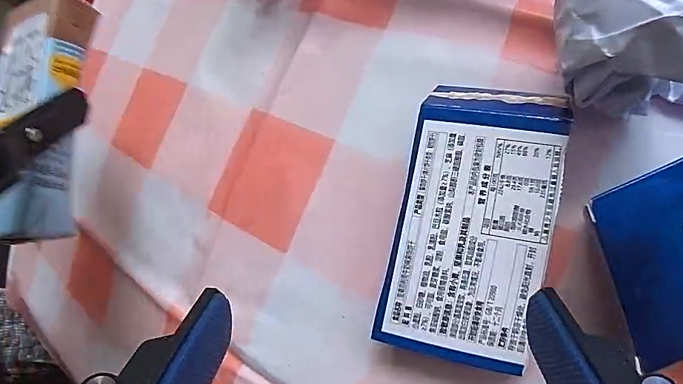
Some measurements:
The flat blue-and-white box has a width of 5.5cm.
